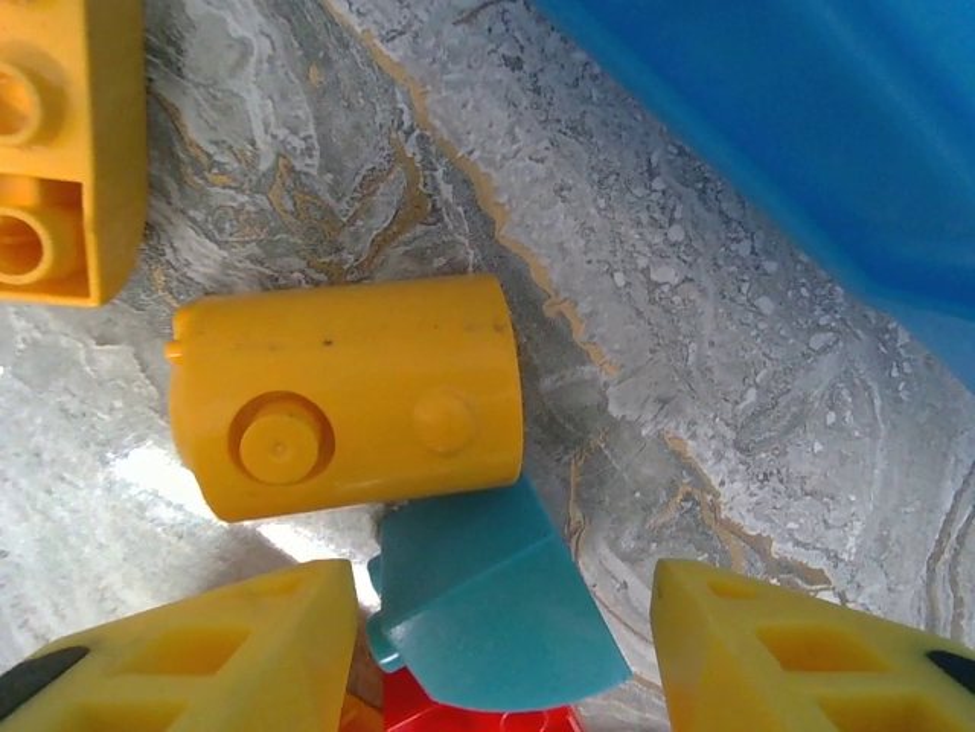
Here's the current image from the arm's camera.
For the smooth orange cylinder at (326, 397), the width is 1.2 in.
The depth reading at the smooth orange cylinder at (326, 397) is 3.0 in.
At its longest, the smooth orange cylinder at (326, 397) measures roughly 1.8 in.
